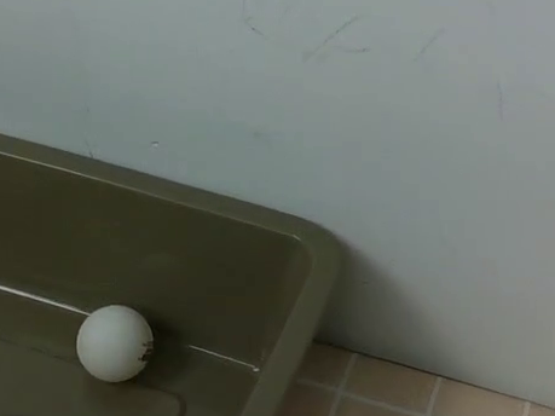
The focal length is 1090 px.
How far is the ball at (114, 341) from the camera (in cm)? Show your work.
Actual size ≈ 4.0 cm
Endpoints: (114, 305), (114, 381)
Apparent size = 381 − 305 = 76 px
Distance = focal length × actual size / apparent size = 1090 × 4.0 / 76 = 57.4 cm
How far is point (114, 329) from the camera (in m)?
0.57
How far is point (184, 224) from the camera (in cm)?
56.7
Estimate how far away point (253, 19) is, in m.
0.49
